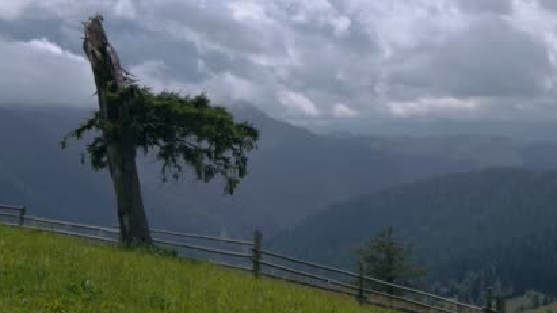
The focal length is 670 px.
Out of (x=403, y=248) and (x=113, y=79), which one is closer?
(x=113, y=79)

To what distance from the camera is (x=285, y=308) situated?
14.7 meters

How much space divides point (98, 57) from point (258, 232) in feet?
29.3

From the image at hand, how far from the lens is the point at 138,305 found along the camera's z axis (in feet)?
41.3

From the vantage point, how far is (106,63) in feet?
82.4

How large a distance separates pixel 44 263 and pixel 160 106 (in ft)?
33.4

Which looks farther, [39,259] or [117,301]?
[39,259]

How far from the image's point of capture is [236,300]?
47.2 feet

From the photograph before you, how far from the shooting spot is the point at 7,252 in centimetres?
1532

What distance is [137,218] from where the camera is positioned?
24276mm

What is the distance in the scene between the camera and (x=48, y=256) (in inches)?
614

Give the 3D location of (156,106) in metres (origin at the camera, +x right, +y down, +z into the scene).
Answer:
(-4.29, -1.77, 23.82)

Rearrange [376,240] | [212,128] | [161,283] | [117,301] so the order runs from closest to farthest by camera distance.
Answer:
[117,301] → [161,283] → [212,128] → [376,240]

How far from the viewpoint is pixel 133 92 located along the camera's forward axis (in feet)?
78.9

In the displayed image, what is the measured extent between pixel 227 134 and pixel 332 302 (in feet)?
30.1

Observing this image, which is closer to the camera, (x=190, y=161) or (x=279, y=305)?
(x=279, y=305)

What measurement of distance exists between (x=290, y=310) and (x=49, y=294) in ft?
16.2

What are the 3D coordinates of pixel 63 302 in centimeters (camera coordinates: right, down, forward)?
(-376, 256, 1194)

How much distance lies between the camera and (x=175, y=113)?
24.0 meters

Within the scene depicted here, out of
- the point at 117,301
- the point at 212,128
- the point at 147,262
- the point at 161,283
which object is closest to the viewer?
the point at 117,301

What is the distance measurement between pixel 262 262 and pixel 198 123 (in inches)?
216

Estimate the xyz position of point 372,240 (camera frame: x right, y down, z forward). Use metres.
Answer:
(6.66, 5.97, 47.94)

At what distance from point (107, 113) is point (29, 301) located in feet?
44.5
